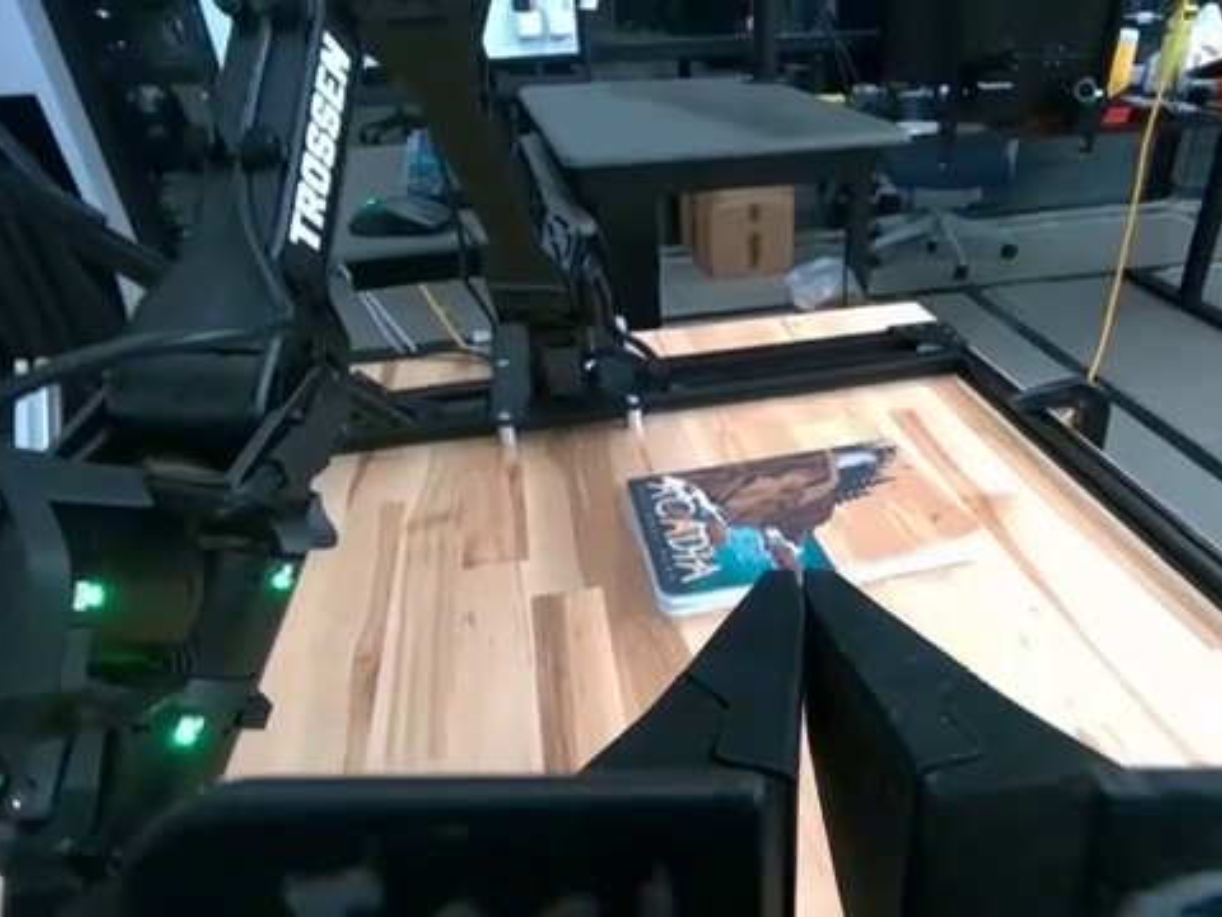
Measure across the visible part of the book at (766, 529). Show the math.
True size ≈ 22.7 cm
Edges: (642, 549), (957, 500)
Size in pixels = √((957 - 642)² + (549 - 500)²) = 319 px
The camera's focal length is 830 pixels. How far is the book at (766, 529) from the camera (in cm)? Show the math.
Depth = focal length · true size / size in pixels = 830 · 22.7 / 319 = 59.1 cm
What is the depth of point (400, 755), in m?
0.416
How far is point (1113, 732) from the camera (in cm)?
42.3
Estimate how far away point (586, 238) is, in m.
0.679
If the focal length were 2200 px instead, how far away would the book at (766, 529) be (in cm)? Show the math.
Depth = focal length · true size / size in pixels = 2200 · 22.7 / 319 = 156.6 cm
